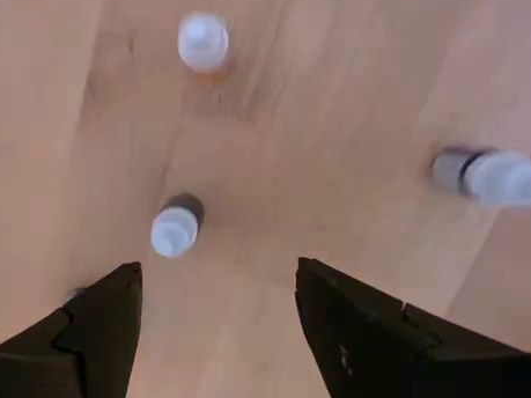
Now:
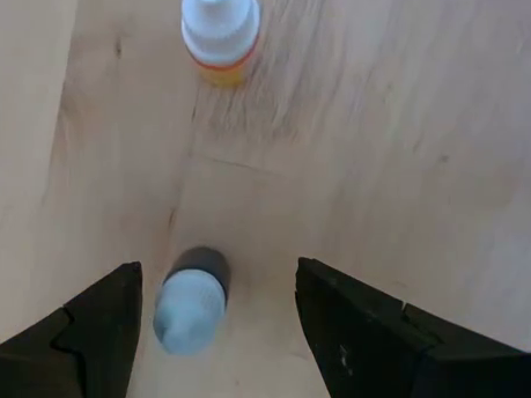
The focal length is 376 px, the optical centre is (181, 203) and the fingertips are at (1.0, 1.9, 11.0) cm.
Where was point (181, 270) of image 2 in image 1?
[170, 208]
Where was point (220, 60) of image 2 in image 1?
[203, 70]
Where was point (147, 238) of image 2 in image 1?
[146, 186]
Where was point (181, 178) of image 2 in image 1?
[173, 144]
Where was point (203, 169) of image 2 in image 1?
[189, 138]
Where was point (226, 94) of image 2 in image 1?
[207, 85]
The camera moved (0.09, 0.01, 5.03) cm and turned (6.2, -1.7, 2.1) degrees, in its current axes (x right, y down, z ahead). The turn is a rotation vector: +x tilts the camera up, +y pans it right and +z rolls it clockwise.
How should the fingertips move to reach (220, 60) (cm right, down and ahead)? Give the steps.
Same point in image 1: (203, 70)
Lens distortion: small
Corrected for the turn = (203, 70) rotated by (-6.2, 1.7, -2.1) degrees = (209, 113)
Parallax in y = 113 - 60 = 53 px
Pixels from centre = 113 - 203 = -90 px
Depth = (focal length · move down - pixels from centre · move ahead) / parallax = (376 · 0.01 - (-90) · 5.03) / 53 = (3.76 - (-452.7)) / 53 = 456.46 / 53 = 8.6 cm
Right of the camera = (x - centre x) · depth / focal length = (220 - 181) · 8.6 / 376 = 0.9 cm
Down from the camera = (y - centre y) · depth / focal length = (60 - 203) · 8.6 / 376 = -3.3 cm
Offset = (right, down, depth) - fingertips = (0.9, -3.3, 8.6) - (1.0, 1.9, 11.0) = (-0.1, -5.2, -2.4) cm
Is that point where the fingertips would close? no
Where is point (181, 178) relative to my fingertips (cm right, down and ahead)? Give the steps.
Same point in image 1: (173, 144)
Lens distortion: small
Corrected for the turn = (173, 144) rotated by (-6.2, 1.7, -2.1) degrees = (183, 185)
Parallax in y = 185 - 178 = 7 px, too small to triangulate
Depth by eye ≈ 12.1 cm
Right of the camera = (x - centre x) · depth / focal length = (181 - 181) · 12.1 / 376 = 0.0 cm
Down from the camera = (y - centre y) · depth / focal length = (178 - 203) · 12.1 / 376 = -0.8 cm
Offset = (right, down, depth) - fingertips = (0.0, -0.8, 12.1) - (1.0, 1.9, 11.0) = (-1.0, -2.7, 1.1) cm
Is that point where the fingertips would close? no
